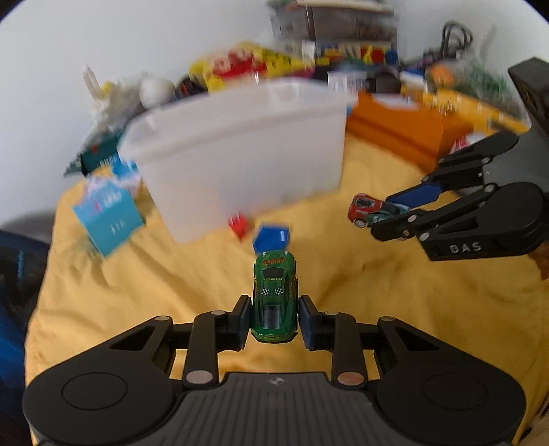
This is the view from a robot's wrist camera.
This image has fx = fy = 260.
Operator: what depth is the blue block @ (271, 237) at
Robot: about 10.5 in
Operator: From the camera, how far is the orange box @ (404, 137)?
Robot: about 14.7 in
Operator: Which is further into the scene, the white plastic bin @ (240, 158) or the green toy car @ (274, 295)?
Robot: the white plastic bin
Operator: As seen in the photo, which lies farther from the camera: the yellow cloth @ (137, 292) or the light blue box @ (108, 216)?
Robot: the light blue box
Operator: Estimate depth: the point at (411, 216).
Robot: about 6.7 in
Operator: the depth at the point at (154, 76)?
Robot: about 19.7 in
